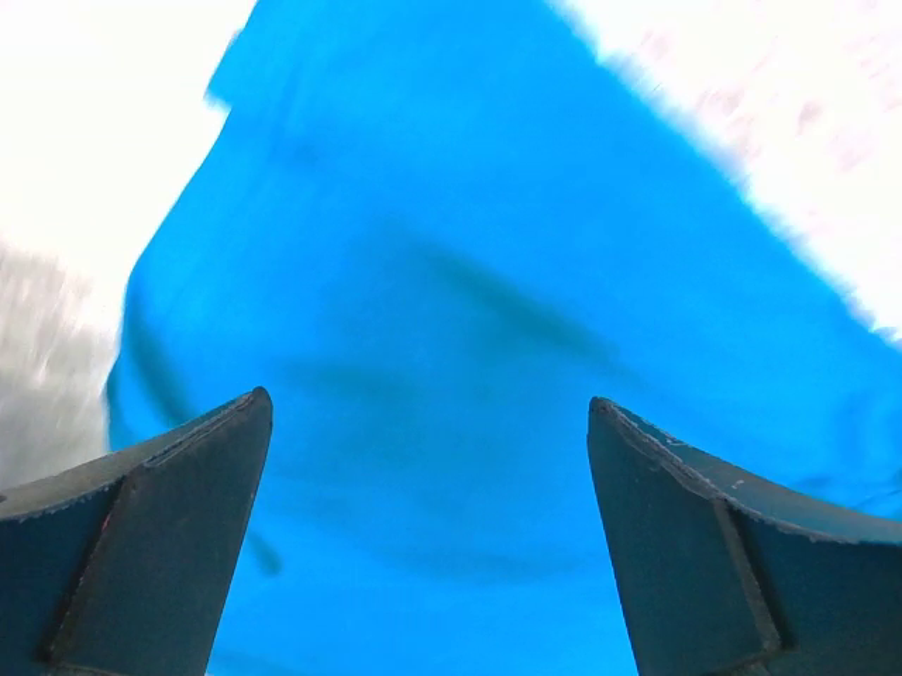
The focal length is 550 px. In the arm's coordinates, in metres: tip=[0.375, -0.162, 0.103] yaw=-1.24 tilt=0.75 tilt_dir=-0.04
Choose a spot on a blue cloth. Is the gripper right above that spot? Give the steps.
Blue cloth: pixel (437, 235)
Going straight down, the gripper lands at: (366, 343)
Gap right in the image ≈ 0.030 m
Gap up in the image ≈ 0.046 m
Image right, in the arm's axes = (cos(yaw), sin(yaw)) = (cos(-1.24), sin(-1.24)) = (0.325, -0.946)
Image up, in the arm's axes = (-sin(yaw), cos(yaw)) = (0.946, 0.325)
Move = gap right × image right + gap up × image up = 0.030 × (0.325, -0.946) + 0.046 × (0.946, 0.325) = (0.053, -0.013) m
Target = tip + move = (0.375, -0.162) + (0.053, -0.013) = (0.428, -0.175) m
Distance to move = √(0.053² + (-0.013)²) = 0.055 m
Lined up (within 0.02 m)? 0.055 ≥ 0.02, so no
